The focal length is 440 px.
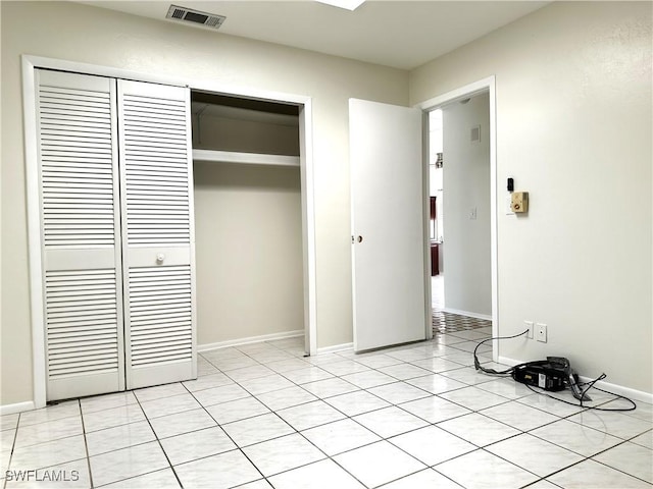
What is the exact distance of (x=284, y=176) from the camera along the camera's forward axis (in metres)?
4.59

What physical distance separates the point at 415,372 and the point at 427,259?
4.35 ft

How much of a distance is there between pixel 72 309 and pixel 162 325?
22.7 inches

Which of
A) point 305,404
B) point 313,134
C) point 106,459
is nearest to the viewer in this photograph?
point 106,459

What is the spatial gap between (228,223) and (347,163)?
1.29m

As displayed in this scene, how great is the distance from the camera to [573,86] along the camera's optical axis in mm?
2920

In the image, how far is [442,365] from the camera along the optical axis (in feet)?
11.4

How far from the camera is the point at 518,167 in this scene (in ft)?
10.8

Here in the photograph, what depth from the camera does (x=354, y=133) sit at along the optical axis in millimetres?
3777

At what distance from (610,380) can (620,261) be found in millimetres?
752

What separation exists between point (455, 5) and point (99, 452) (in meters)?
3.45

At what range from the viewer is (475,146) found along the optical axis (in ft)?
17.1

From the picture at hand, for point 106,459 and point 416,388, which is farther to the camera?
point 416,388

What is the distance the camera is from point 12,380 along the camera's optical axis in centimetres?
271

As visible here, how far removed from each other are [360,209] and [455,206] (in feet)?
7.16

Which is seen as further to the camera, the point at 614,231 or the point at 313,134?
the point at 313,134

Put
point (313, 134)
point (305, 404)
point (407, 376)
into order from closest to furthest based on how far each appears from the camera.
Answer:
point (305, 404)
point (407, 376)
point (313, 134)

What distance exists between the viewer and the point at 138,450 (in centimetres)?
216

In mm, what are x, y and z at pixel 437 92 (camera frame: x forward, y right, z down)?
(4055, 1014, -1397)

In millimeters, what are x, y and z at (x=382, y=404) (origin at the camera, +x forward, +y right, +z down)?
(2682, 337, 973)

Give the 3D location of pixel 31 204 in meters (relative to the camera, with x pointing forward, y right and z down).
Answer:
(2.75, -1.83, -0.25)

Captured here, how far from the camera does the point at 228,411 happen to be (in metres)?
2.64

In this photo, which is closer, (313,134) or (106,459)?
(106,459)
